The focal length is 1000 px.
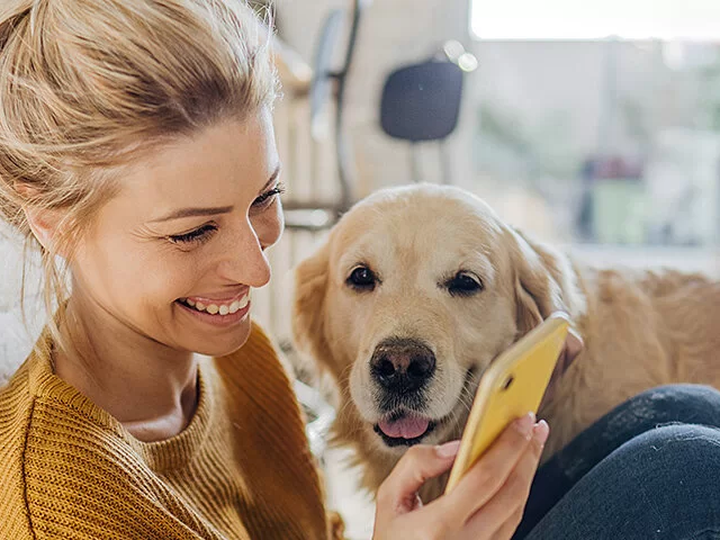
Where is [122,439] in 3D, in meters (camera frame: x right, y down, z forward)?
(-0.21, 0.15, 0.85)

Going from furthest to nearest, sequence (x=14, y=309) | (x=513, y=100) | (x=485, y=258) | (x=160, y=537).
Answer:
(x=513, y=100) > (x=485, y=258) > (x=14, y=309) > (x=160, y=537)

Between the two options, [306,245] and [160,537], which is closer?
[160,537]

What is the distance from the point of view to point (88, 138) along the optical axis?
81cm

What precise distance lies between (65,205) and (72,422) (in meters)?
0.19

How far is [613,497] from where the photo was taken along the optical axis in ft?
3.09

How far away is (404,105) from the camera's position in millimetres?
2229

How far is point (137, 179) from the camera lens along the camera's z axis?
83cm

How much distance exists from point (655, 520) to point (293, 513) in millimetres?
417

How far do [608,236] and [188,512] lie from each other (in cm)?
417

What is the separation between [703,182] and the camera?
4.69 m

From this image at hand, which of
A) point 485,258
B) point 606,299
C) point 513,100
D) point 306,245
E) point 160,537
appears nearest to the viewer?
point 160,537

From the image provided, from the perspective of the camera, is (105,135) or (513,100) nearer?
(105,135)

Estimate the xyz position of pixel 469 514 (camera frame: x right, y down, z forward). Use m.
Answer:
(0.08, 0.19, 0.78)

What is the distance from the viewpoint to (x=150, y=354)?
3.30ft

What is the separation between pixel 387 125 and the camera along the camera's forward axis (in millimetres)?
2273

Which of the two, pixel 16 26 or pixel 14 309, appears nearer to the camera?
pixel 16 26

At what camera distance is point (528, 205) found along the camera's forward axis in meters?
4.75

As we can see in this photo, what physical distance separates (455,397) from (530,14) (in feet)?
11.6

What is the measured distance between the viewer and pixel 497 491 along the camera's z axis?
31.5 inches

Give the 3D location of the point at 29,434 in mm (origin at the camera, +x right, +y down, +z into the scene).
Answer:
(-263, 131, 785)

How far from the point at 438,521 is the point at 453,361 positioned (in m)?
0.46

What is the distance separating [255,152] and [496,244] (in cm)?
50
